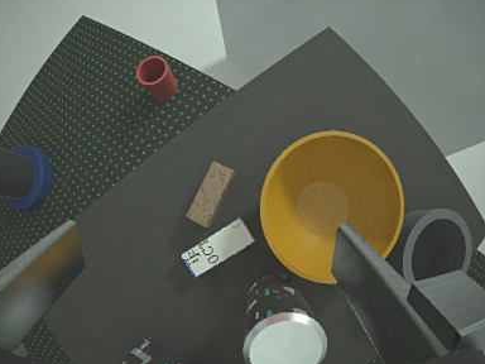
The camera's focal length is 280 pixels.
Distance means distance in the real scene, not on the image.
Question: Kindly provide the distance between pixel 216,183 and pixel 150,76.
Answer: 15.4 cm

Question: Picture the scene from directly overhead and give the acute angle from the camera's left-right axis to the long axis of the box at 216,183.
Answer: 64°

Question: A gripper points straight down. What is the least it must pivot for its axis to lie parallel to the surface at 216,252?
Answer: 90°

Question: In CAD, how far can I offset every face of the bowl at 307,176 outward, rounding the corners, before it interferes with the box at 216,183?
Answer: 3.9 cm

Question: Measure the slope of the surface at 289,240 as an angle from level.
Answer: 52°

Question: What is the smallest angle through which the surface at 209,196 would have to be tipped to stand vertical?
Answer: 90°

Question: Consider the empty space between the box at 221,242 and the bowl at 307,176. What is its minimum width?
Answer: 2.3 cm

